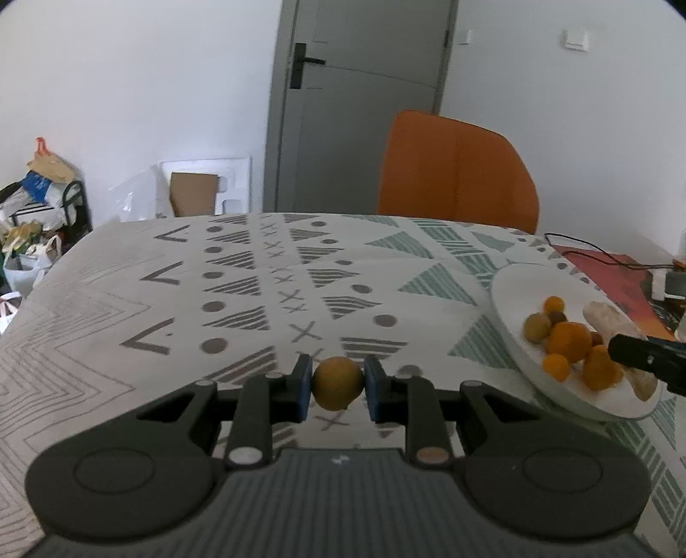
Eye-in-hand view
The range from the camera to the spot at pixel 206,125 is 126.3 centimetres.
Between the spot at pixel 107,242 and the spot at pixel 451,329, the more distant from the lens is the spot at pixel 107,242.
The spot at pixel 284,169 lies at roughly 147.9 centimetres from the camera.
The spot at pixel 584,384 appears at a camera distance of 20.6 centimetres.
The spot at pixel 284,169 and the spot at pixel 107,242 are 129.2 centimetres apart.
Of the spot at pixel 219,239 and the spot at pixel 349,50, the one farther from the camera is the spot at pixel 349,50.
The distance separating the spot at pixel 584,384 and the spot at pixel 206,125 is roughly 159.0 centimetres.
